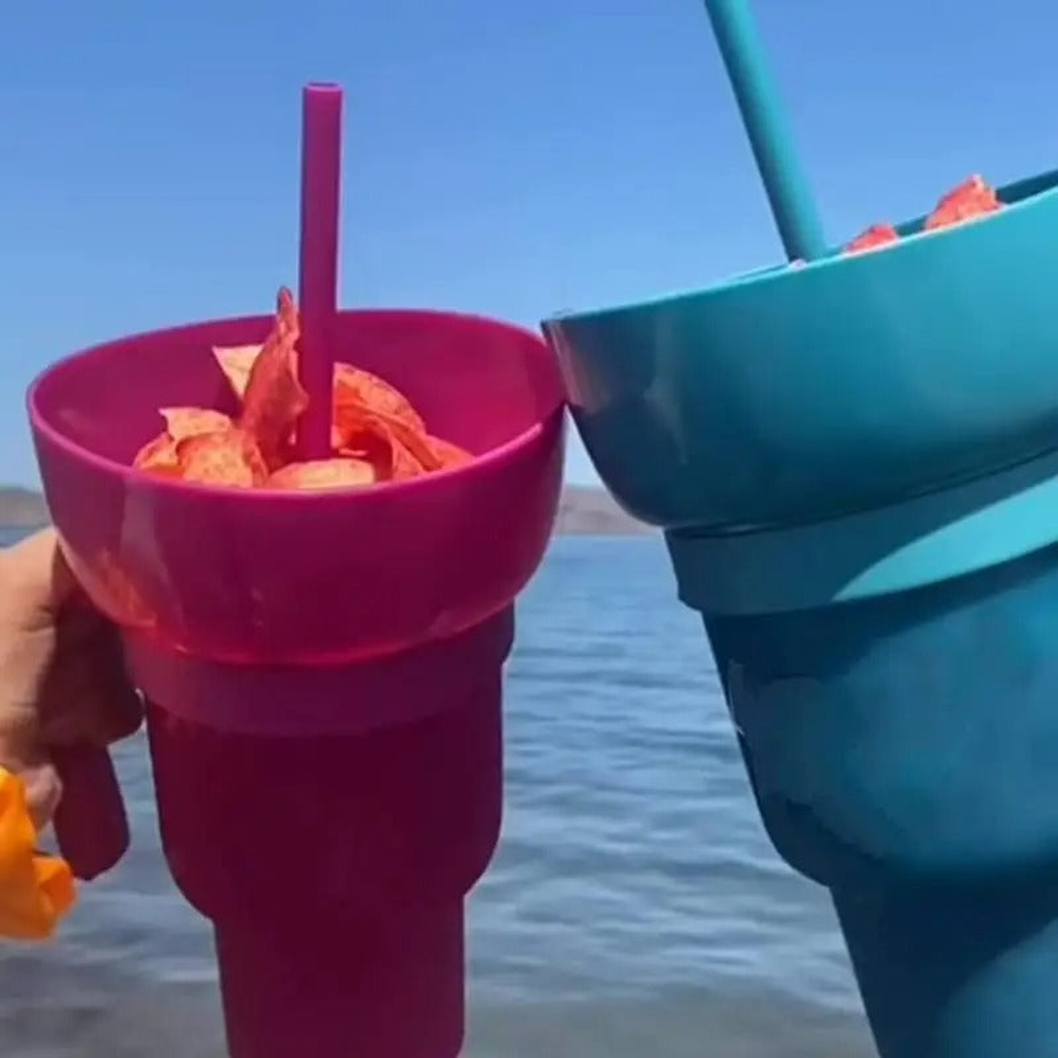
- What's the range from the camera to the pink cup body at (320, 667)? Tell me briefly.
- The depth is 0.778 meters.
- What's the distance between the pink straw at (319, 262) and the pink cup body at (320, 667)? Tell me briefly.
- Approximately 0.115 meters.
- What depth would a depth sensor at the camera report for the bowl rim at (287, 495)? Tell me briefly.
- 0.739 meters from the camera.
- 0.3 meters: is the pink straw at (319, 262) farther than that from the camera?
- yes
